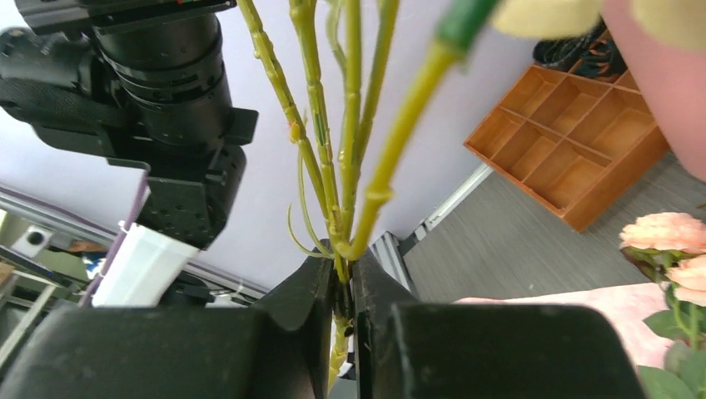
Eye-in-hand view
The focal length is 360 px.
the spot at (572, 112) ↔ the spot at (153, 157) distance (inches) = 23
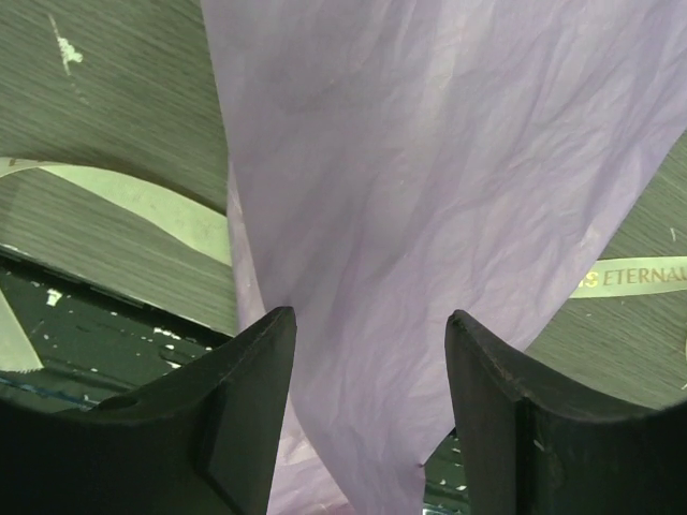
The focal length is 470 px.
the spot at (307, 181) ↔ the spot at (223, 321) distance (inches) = 4
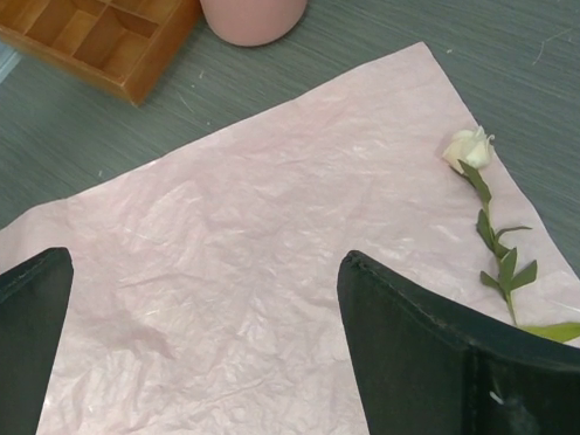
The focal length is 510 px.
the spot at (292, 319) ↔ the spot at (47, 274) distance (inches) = 15
